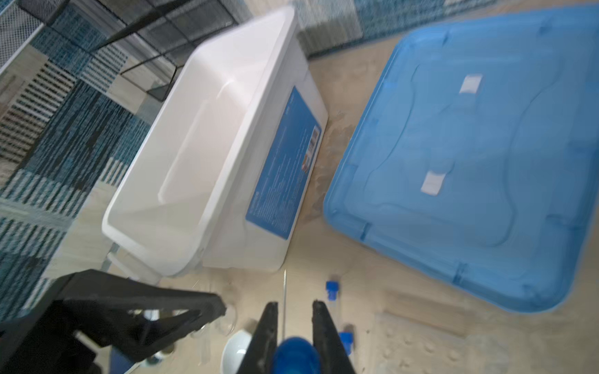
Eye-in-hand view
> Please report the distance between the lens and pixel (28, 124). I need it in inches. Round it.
21 in
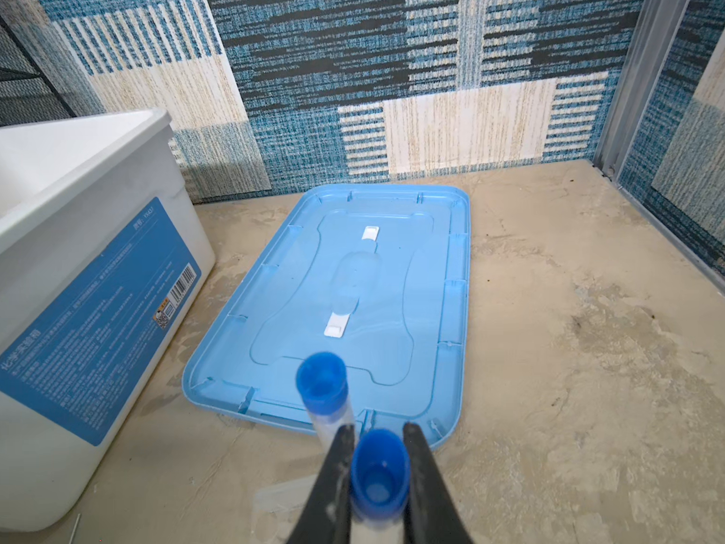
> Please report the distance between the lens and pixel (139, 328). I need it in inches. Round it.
12 in
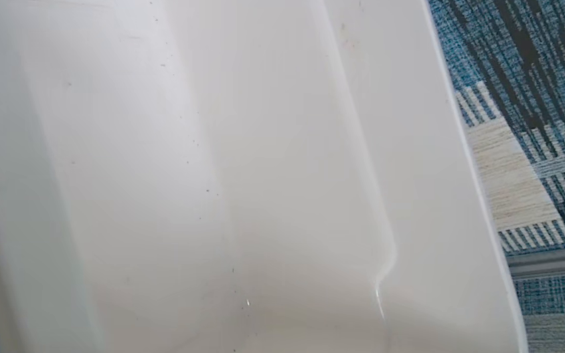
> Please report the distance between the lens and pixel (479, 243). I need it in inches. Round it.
10 in
